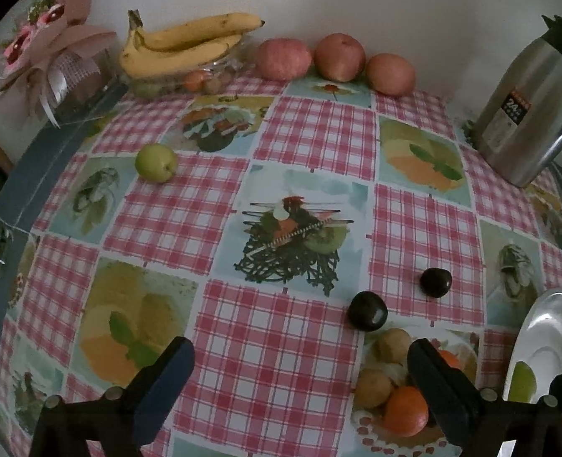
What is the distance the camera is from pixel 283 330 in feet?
0.57

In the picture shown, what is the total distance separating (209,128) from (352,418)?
313mm

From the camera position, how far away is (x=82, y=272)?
0.20 m

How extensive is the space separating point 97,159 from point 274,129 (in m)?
0.24

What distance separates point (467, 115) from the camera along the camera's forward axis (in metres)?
0.32

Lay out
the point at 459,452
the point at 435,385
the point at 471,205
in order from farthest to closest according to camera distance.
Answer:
the point at 471,205 > the point at 459,452 > the point at 435,385

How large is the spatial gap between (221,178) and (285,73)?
19.1 centimetres

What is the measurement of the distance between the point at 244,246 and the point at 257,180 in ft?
0.22

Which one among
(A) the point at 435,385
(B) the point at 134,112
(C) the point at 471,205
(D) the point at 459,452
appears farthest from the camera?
(B) the point at 134,112

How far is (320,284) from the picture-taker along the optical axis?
0.622 feet

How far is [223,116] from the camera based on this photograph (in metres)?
0.28

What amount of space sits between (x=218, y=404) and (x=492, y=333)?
0.793 feet

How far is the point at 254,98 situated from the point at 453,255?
0.29 m

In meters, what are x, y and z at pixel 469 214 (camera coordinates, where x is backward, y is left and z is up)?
(-0.220, -0.200, 0.022)

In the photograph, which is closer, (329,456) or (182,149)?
(329,456)

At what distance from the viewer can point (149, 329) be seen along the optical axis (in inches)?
6.82

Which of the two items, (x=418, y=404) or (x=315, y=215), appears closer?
(x=418, y=404)

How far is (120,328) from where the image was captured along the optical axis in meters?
0.17

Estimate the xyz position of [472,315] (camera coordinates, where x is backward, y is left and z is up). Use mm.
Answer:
(-170, -168, -71)

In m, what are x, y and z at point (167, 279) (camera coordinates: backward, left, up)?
(-0.193, 0.094, -0.039)

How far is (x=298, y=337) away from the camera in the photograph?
0.559 feet

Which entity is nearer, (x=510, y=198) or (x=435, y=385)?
(x=435, y=385)

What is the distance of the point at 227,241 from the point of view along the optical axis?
0.686 feet
